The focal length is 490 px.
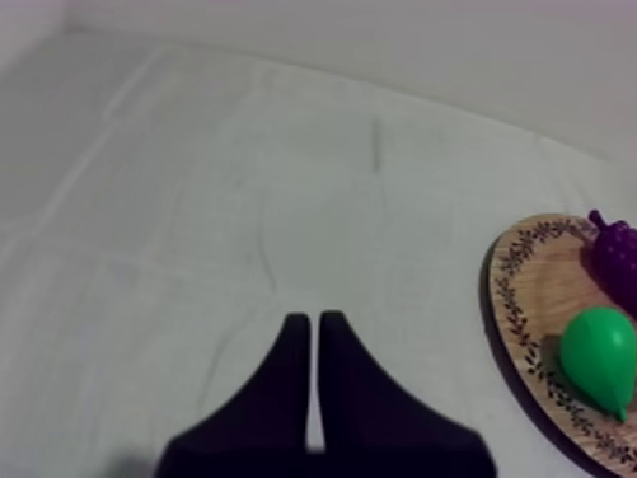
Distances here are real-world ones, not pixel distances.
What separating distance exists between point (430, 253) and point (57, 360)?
308mm

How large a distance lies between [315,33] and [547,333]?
1.478 ft

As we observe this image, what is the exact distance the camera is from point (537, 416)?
32.2cm

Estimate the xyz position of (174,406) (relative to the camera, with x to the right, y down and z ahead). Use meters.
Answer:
(-0.089, 0.103, 0.283)

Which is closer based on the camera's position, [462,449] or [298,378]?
[462,449]

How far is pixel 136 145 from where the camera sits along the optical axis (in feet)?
1.44

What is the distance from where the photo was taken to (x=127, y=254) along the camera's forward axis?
13.85 inches

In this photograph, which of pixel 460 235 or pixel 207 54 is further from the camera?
pixel 207 54

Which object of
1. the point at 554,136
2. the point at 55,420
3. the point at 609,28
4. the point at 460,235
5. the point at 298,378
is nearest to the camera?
the point at 298,378

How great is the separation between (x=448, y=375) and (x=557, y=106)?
1.560 ft

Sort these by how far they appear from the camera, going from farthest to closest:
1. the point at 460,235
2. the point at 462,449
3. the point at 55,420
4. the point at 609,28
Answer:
the point at 609,28 → the point at 460,235 → the point at 55,420 → the point at 462,449

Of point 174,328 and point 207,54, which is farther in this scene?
point 207,54

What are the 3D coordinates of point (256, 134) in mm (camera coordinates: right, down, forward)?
(-63, -107, 490)

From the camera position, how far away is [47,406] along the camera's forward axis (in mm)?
261

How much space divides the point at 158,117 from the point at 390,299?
0.973ft

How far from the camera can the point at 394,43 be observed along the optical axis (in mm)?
595

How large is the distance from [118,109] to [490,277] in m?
0.40

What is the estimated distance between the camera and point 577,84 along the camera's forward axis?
0.60m

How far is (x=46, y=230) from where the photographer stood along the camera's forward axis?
1.140ft

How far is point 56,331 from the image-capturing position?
0.30 meters

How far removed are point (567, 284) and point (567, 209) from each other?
0.15 metres

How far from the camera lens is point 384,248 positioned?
0.41 metres

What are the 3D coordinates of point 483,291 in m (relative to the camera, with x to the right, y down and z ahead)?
(0.141, 0.045, 0.402)
